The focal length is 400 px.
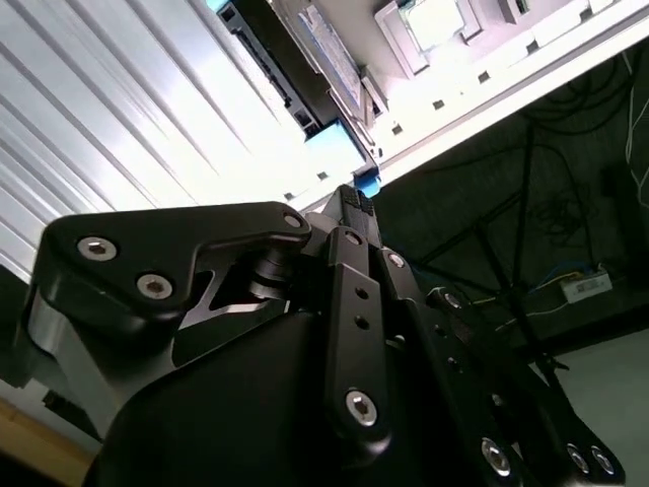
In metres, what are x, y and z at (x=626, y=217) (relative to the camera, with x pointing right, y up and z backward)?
(0.994, 0.079, -1.301)

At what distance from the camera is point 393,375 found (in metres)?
0.084

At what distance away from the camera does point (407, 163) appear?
36.6 centimetres

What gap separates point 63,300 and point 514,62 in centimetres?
35.1

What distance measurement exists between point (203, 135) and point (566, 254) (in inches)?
55.04

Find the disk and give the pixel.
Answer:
(327, 61)

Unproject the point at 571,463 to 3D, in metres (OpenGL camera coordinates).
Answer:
(0.050, -0.044, -0.079)

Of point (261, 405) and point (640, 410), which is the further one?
point (640, 410)

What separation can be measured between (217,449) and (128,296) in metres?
0.029

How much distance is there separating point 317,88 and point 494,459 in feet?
0.540

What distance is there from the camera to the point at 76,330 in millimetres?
69

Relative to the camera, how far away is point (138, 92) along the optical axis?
0.347 m

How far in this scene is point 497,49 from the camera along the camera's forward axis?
30.4 cm

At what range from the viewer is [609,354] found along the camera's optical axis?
1516 mm

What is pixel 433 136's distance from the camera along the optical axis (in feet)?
1.159

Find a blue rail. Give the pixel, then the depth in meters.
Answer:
(335, 152), 0.200 meters

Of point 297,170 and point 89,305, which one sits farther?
point 297,170

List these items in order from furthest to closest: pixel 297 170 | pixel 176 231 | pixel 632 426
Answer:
pixel 632 426, pixel 297 170, pixel 176 231

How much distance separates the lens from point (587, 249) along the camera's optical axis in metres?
1.367
